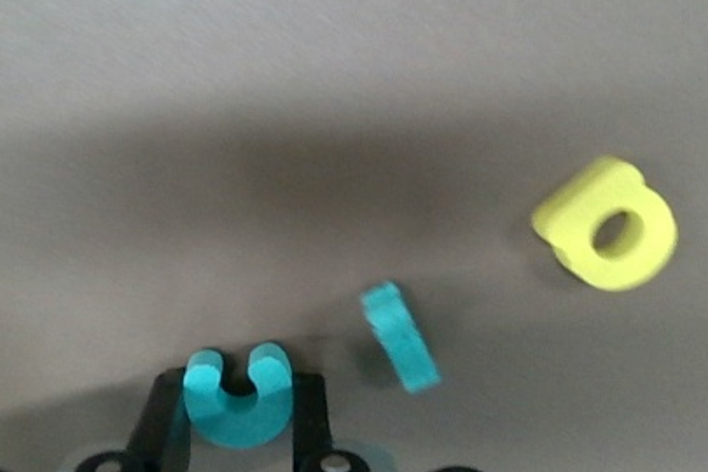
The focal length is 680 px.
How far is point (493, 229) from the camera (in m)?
0.15
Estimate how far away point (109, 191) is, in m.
0.15
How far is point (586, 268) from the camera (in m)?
0.15
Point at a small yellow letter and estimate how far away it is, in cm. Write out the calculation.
Pixel: (610, 189)
Edges: (570, 180), (650, 277)
Apparent span = √((650 − 570)² + (277 − 180)²) = 126 px
Actual span ≈ 2.7 cm
Distance from the camera = focal length × actual span / apparent span = 680 × 2.7 / 126 = 14.6 cm
